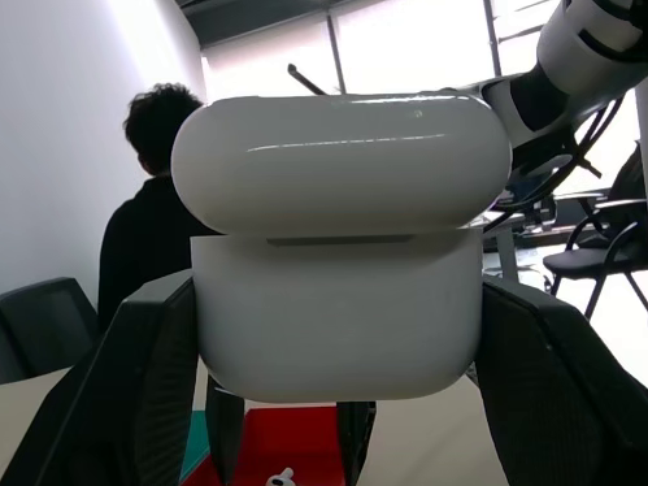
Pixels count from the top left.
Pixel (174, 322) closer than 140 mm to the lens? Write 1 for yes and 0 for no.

1

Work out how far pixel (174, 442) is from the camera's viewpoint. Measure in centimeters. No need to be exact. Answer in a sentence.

The camera is separated from pixel (174, 442) by 7 cm.

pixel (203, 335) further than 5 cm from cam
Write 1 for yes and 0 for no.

1

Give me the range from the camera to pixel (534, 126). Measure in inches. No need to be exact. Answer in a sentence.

Pixel (534, 126) lies at roughly 14 in from the camera.

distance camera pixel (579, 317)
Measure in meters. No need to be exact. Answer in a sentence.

The camera sees pixel (579, 317) at a depth of 0.08 m.

